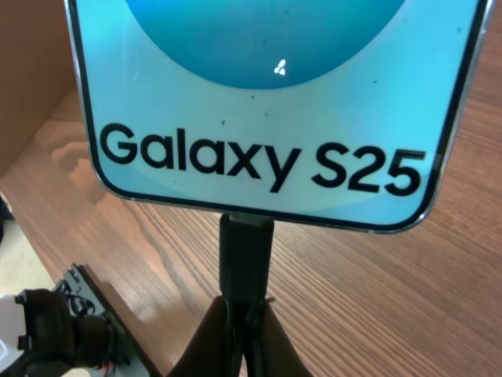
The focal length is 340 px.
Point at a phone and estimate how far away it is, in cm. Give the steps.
Location: (273, 106)
Edge pixels: (84, 116), (459, 116)
Apparent span = 459 − 84 = 375 px
True span ≈ 7.0 cm
Depth = focal length × true span ÷ apparent span = 340 × 7.0 ÷ 375 = 6.3 cm
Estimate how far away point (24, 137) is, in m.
0.798
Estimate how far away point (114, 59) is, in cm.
6.4
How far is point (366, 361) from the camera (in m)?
0.347
